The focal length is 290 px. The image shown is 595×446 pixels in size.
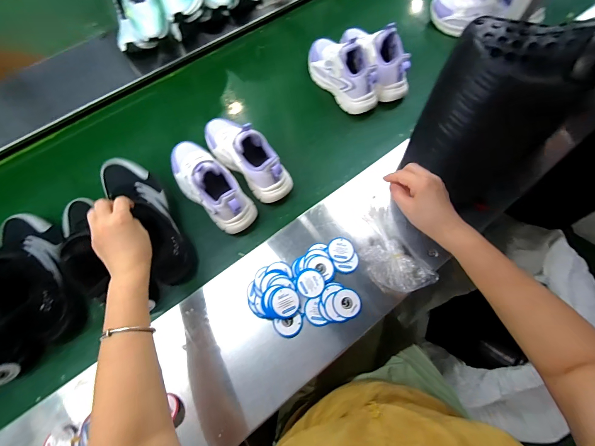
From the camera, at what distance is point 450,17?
756mm

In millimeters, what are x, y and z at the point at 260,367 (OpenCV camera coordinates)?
(-60, 233, 460)

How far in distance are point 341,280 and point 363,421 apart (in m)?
0.208

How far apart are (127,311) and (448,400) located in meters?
0.561

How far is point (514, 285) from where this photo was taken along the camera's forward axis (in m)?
0.342

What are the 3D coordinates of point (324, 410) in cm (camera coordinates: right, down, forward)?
(4.5, 30.8, 47.2)

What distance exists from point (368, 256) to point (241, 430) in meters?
0.392

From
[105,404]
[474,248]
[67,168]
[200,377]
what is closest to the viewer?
[105,404]

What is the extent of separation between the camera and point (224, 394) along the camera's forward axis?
1.766ft

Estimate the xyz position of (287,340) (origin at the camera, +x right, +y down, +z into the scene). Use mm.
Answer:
(-16, 190, 464)

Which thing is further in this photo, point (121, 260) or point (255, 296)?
point (255, 296)

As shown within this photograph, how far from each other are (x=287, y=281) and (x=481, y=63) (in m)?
0.419

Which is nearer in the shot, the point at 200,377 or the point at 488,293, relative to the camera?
the point at 488,293

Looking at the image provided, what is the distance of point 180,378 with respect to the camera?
53.3 centimetres

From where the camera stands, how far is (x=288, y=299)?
473mm

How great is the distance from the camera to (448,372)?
0.840m

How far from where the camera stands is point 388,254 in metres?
0.500

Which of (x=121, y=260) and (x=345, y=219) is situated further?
(x=345, y=219)

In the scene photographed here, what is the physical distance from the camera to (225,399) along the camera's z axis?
0.535 m

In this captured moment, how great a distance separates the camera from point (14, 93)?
165.6cm

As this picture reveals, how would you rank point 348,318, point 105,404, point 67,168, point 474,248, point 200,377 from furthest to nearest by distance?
point 67,168 → point 200,377 → point 348,318 → point 474,248 → point 105,404

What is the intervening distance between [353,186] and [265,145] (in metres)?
0.195

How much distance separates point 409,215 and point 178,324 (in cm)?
47.2
